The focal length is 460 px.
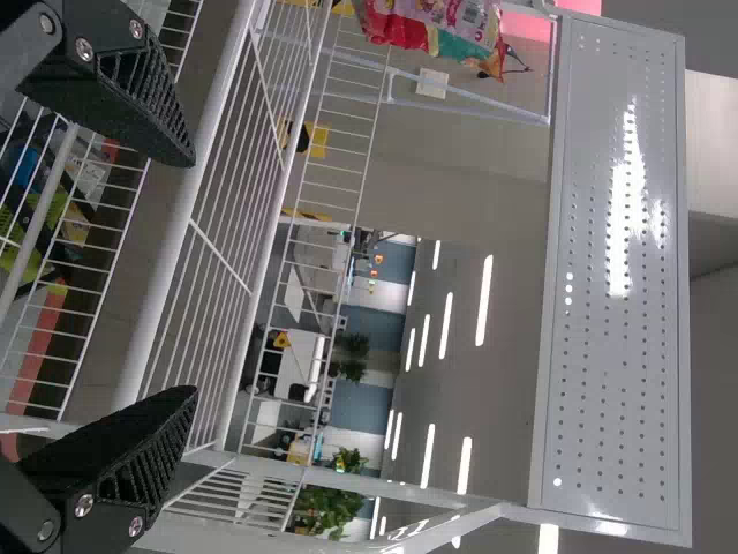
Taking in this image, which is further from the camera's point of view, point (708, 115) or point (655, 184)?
point (708, 115)

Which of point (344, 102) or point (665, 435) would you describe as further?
point (344, 102)

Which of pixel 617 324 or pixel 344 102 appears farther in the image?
pixel 344 102

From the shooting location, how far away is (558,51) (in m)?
0.654

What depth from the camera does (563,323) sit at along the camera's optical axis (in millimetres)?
549

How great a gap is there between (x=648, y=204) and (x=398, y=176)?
133.0 centimetres

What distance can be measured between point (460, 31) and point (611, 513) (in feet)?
1.920

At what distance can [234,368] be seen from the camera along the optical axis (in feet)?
1.636

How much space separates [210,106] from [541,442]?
473 mm

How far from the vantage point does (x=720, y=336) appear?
2.058 m

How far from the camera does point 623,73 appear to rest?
65.2 centimetres

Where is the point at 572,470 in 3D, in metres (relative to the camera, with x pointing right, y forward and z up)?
(0.223, 0.506, -0.221)

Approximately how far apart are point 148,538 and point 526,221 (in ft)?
6.616

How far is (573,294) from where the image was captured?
560mm

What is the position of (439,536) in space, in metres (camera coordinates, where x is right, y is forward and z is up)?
(0.047, 0.322, -0.187)

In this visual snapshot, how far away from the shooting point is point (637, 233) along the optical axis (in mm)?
591

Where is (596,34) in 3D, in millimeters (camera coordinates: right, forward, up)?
(329, 665, 356)

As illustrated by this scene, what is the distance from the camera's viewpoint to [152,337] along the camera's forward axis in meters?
0.268

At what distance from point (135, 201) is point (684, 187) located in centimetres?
71.9

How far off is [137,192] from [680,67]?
2.555 ft

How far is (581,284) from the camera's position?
1.853ft
